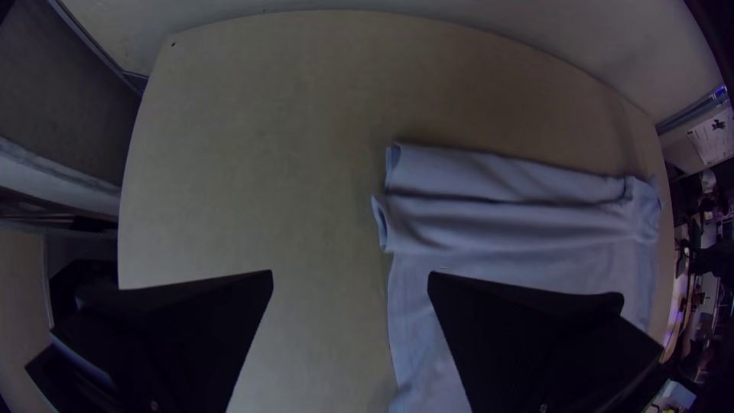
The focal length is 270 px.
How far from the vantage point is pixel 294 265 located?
0.236 meters

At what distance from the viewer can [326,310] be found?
0.231 metres

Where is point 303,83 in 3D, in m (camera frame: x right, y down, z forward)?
(-0.052, -0.140, 0.267)

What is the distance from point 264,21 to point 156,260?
0.333 meters

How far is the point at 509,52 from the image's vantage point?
0.308 metres

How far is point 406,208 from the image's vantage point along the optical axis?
24.7cm

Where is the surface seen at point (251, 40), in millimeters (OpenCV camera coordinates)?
(-129, -219, 274)

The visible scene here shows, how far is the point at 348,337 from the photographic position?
0.227 metres

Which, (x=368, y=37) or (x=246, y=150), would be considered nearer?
(x=246, y=150)

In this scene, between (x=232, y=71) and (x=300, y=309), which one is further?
(x=232, y=71)

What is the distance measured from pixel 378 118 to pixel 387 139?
0.085 ft

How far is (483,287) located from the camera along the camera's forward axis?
2.73 inches

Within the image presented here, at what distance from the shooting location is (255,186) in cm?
24.6

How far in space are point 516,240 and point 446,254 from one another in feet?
0.287

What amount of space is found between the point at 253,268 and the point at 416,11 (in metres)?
0.404

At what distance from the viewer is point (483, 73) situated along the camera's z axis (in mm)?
290

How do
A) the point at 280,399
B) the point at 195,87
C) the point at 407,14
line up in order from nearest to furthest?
the point at 280,399 → the point at 195,87 → the point at 407,14

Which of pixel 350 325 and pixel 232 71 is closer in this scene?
pixel 350 325

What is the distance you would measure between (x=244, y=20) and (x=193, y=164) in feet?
0.735

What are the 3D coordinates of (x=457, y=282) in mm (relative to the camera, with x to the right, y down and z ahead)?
(36, 25, 82)

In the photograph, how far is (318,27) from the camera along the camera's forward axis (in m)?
0.283

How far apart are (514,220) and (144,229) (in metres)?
0.409

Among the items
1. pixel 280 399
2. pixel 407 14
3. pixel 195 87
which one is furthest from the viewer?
pixel 407 14
